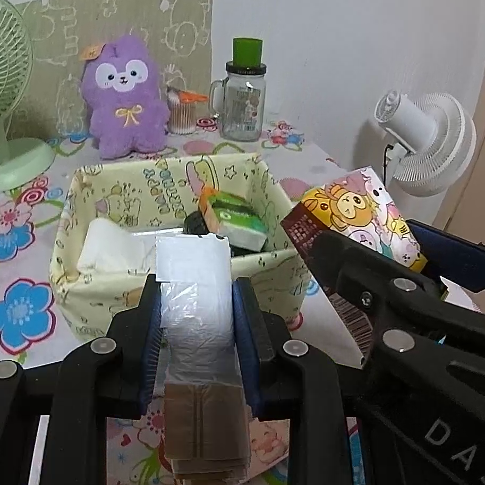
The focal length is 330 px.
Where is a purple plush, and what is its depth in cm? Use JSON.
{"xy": [128, 100], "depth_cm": 50.6}
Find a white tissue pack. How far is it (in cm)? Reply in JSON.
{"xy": [112, 248], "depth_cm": 26.7}
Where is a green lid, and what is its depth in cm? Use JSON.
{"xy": [248, 52], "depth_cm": 50.3}
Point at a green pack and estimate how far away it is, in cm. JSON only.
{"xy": [234, 222], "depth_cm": 29.1}
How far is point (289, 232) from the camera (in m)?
0.129
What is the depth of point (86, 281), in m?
0.197
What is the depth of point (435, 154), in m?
0.617
